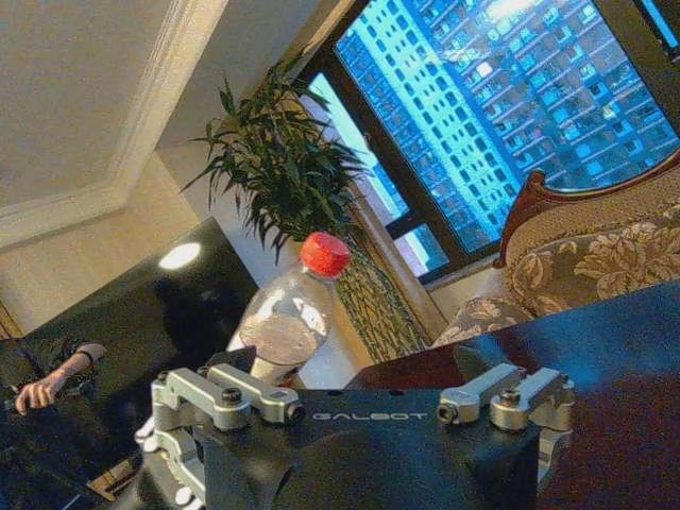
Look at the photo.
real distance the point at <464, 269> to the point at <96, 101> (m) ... 2.08
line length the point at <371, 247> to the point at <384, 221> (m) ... 0.34
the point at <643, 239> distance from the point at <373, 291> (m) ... 1.23
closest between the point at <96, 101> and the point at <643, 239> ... point at <643, 239>
